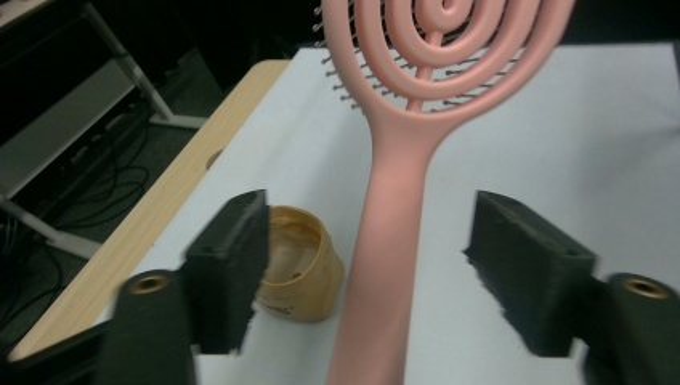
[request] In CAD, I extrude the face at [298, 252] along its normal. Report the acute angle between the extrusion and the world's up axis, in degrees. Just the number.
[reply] 59
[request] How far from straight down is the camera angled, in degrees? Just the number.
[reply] 41
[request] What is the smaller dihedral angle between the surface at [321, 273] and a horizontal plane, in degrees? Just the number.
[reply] 88
